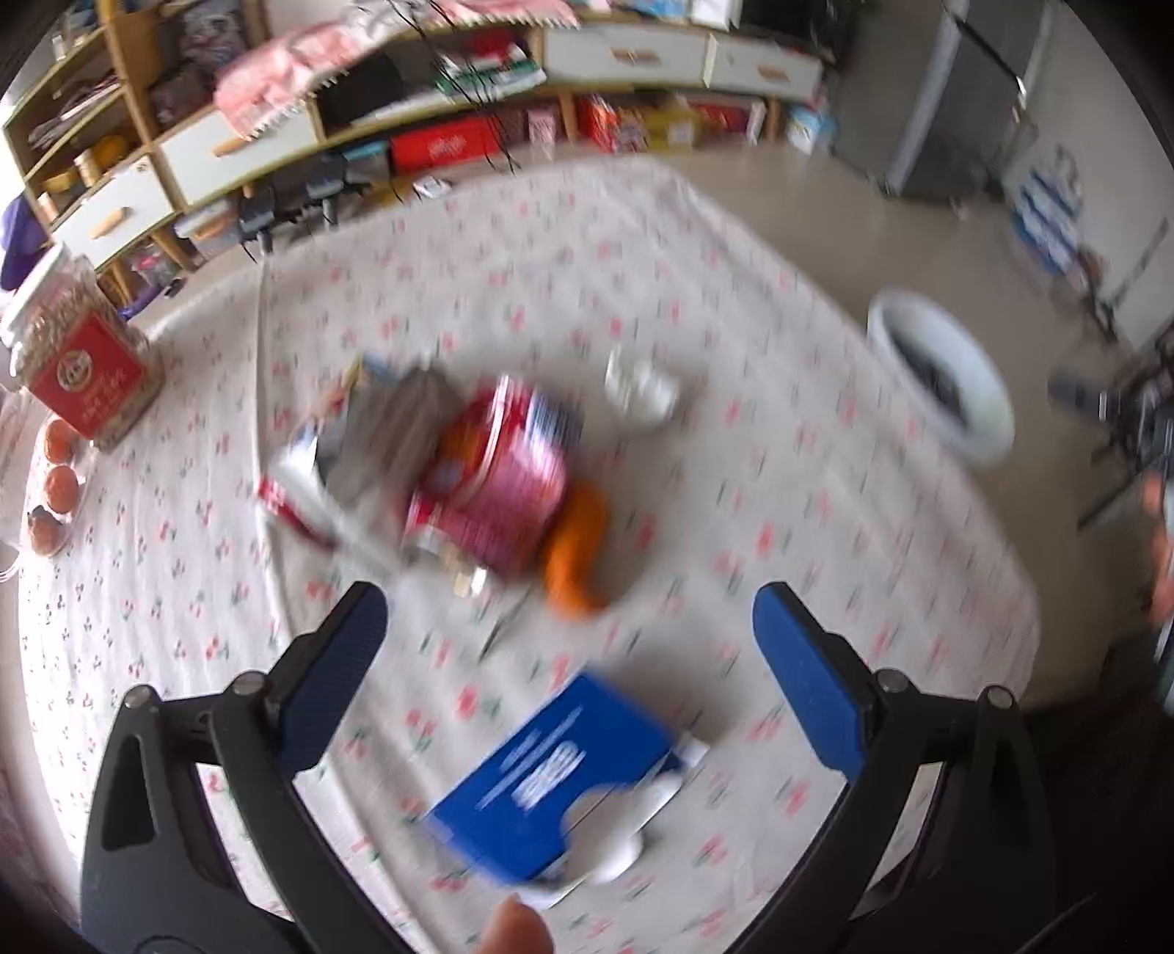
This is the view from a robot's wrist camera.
Q1. What's the end-to-end length of the orange peel?
A1. 61 mm

Q2. depth from camera for the crumpled white tissue
A2. 226 mm

Q3. I need to know which of the orange peel and the cherry-print table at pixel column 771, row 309 is farther from the camera.
A3. The cherry-print table

Q4. What is the distance between the camera and the white bin?
A4. 352 mm

Q5. What's the distance to the torn blue carton from the camera position?
A5. 138 mm

